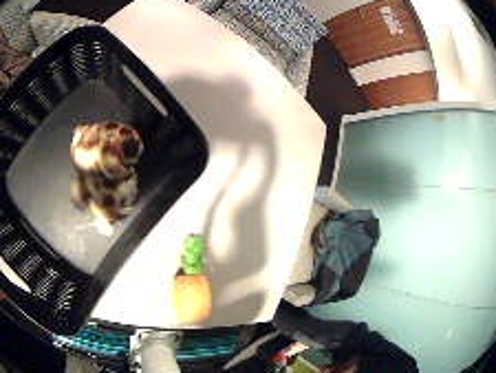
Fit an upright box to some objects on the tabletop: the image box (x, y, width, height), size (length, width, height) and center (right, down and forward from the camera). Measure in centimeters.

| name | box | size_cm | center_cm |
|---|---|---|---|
| pineapple toy | [172, 234, 40, 90] | [17.4, 6.4, 8.2] | [-11.2, 18.1, 28.2] |

